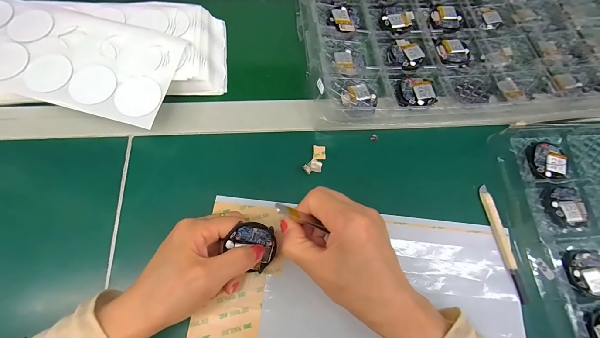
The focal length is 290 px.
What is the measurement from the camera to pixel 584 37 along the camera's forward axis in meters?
0.382

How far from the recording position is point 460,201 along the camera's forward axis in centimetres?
30.9

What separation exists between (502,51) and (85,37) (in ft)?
1.610

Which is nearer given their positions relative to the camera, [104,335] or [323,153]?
[104,335]

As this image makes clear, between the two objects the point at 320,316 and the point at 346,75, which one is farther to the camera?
the point at 346,75

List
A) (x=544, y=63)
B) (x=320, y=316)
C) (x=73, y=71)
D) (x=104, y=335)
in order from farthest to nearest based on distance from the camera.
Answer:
(x=544, y=63) > (x=73, y=71) > (x=320, y=316) > (x=104, y=335)

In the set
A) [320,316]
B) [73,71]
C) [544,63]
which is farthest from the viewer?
[544,63]

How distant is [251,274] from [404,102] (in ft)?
0.800

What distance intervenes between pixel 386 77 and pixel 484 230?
19.5cm

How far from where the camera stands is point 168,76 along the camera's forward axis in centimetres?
29.0

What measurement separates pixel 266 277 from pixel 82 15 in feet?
1.109

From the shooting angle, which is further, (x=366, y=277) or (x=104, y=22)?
(x=104, y=22)

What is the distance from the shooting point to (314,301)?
26.4 cm

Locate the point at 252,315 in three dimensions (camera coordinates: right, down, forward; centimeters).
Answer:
(-4.2, 12.9, 25.5)

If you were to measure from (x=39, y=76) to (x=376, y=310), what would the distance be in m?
0.371

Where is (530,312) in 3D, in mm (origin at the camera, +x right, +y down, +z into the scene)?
(214, 133, 267)

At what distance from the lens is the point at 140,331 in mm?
195

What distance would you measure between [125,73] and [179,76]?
0.053 meters

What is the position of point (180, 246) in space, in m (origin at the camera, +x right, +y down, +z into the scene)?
(-0.087, 0.057, 0.210)

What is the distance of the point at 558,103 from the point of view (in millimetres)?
326

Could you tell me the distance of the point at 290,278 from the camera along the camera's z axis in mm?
269

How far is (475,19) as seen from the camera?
37.9cm

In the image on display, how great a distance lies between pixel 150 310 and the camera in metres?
0.196
